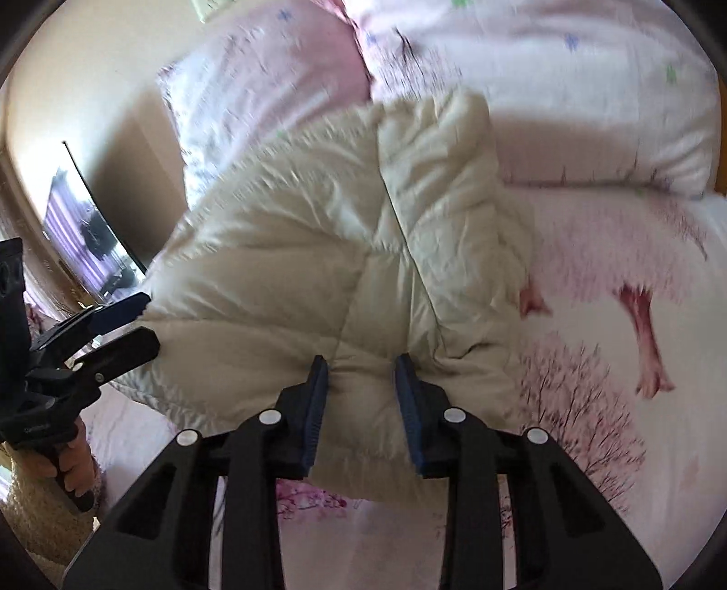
The surface at (548,363) sits 5.6 inches from the camera.
Along the depth axis, the surface at (589,234) lies beyond the surface at (377,450) by 3.8 inches.
Judging by eye, the surface at (552,264) is 7.7 inches from the camera.
From the lens, the surface at (200,351) is about 5.3 inches away.
Between the surface at (408,311) and the surface at (453,327), the distance is 1.0 inches.
The surface at (377,450) lies at a distance from the surface at (552,264) of about 7.8 inches.
Measured point to point, the surface at (589,234) and the surface at (200,351) are 12.9 inches apart.
